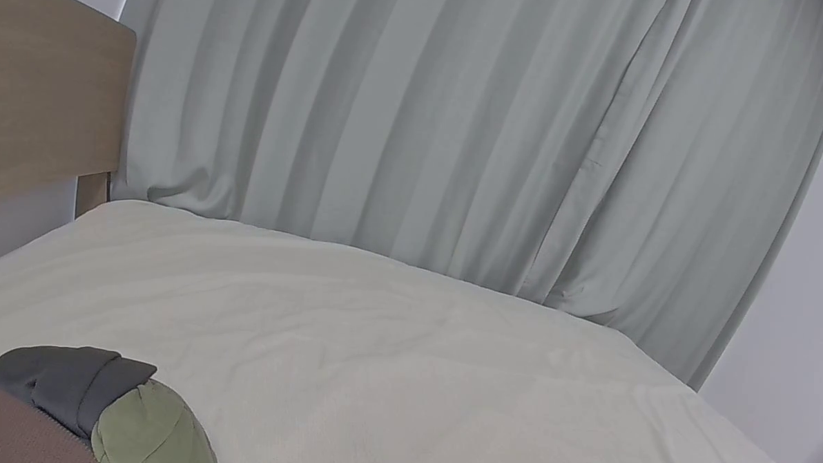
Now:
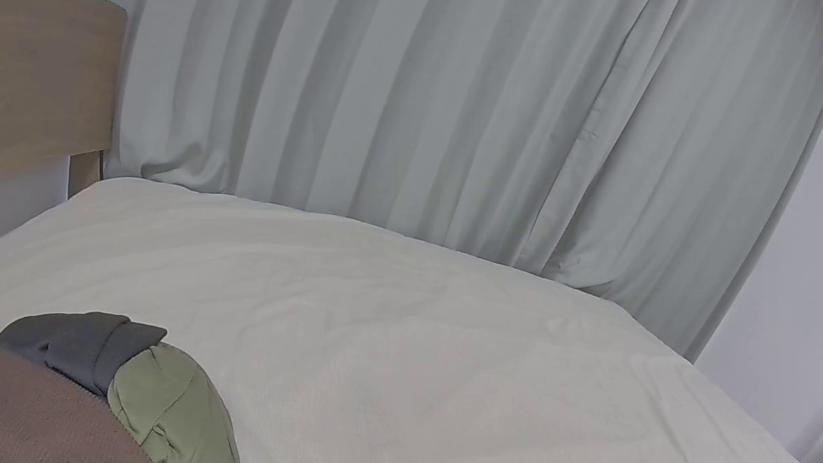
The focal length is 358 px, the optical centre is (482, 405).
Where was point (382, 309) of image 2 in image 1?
[380, 343]
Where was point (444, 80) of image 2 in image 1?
[448, 109]
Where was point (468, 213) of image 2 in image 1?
[471, 242]
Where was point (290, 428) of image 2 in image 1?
out of view
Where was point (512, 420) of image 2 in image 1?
[509, 462]
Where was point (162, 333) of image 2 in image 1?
[151, 370]
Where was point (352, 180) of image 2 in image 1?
[356, 209]
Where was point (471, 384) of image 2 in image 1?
[468, 424]
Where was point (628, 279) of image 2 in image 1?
[632, 307]
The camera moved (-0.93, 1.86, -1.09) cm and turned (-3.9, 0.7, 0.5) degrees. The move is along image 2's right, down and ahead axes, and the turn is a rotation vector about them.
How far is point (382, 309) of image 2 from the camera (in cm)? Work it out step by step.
Same point in image 1: (380, 343)
Lens distortion: small
Without the rotation = (380, 343) rotated by (3.9, -0.7, -0.5) degrees = (373, 318)
Shift in x = 373 - 382 = -9 px, too small to triangulate
Depth by eye ≈ 51.4 cm
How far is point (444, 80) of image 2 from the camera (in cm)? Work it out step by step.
Same point in image 1: (448, 109)
Lens distortion: too large to triangulate
Depth by eye ≈ 80.5 cm
